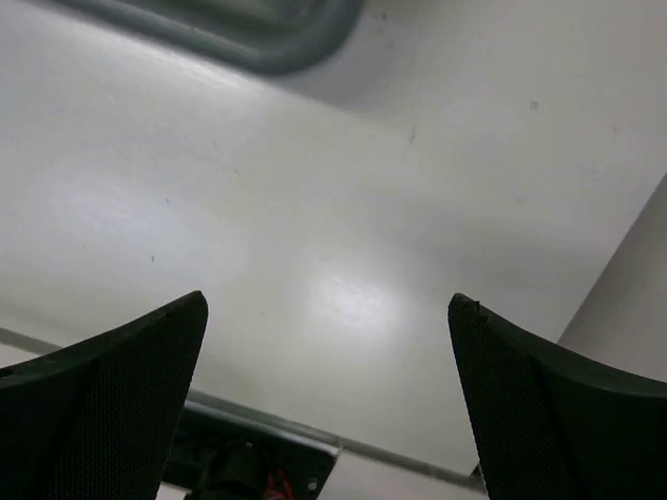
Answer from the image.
Tell me how far into the scene the spot at [354, 450] sits, measured from the camera. Answer in mm.
Answer: 480 millimeters from the camera.
Tell me how far into the scene the spot at [164, 195] sits, measured from the camera. Answer in mm.
Answer: 385 millimeters from the camera.
Tell me how far into the scene the spot at [196, 439] sits, measured from the camera. Answer in mm.
Answer: 466 millimeters from the camera.
Tell me how far into the scene the spot at [631, 104] sits, measured from the camera. Answer in mm.
Answer: 351 millimeters from the camera.
Tell me how far into the scene the spot at [115, 487] sits, measured from the camera. Answer in mm.
Answer: 92 millimeters from the camera.
